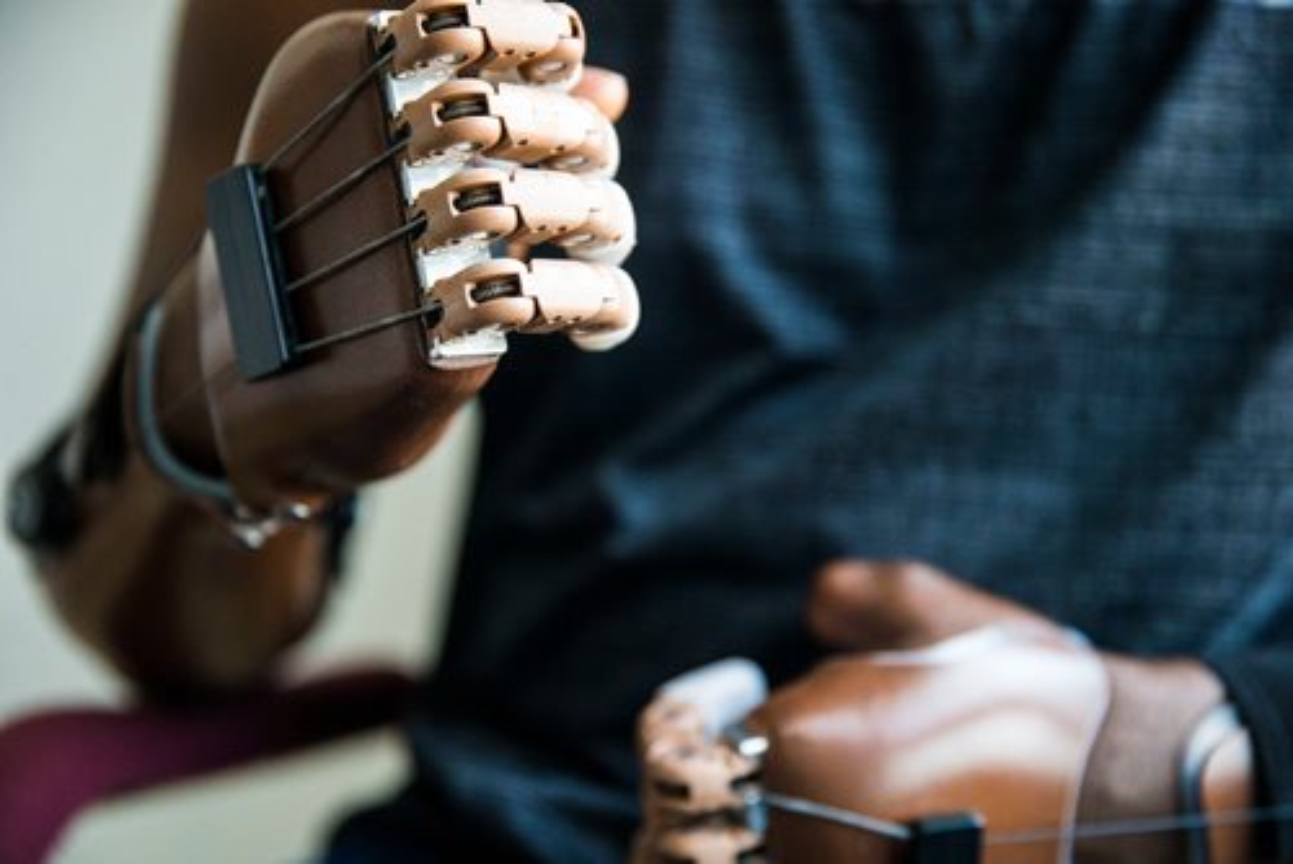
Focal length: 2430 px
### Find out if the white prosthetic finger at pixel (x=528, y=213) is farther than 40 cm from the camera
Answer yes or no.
yes

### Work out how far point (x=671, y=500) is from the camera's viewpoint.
approx. 96.0 cm

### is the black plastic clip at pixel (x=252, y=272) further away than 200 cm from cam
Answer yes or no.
no

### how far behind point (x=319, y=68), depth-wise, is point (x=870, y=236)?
approx. 22.6 cm

